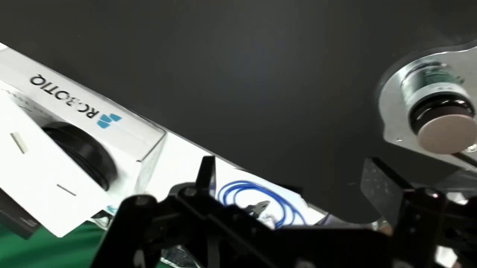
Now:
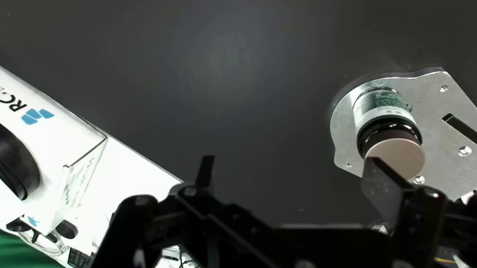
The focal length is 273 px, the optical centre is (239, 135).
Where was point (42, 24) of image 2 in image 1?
[106, 40]
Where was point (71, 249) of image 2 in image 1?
hidden
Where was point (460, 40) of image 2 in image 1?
out of view
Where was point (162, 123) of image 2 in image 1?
[216, 115]
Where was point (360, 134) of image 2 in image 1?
[412, 111]
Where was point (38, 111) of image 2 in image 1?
[109, 116]
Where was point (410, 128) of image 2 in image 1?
[463, 103]
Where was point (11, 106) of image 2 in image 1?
[87, 114]
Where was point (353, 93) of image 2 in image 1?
[402, 72]
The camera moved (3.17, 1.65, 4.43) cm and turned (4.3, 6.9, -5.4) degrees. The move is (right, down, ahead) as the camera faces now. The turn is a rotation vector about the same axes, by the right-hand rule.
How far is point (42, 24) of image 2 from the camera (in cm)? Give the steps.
In image 1: (106, 40)
Lens distortion: small
Corrected for the turn = (106, 40) rotated by (-4.3, -6.9, 5.4) degrees = (76, 43)
Disparity in x = 76 − 42 = 34 px
Pixels from centre = 76 − 239 = -163 px
Depth = (focal length × move right − pixels from centre × move ahead) / disparity = (273 × 3.17 − (-163) × 4.43) / 34 = (865.41 − (-722.09)) / 34 = 1587.5 / 34 = 46.7 cm
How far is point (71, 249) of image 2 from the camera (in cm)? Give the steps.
In image 1: hidden, so can't triangulate
Depth ≈ 95.4 cm
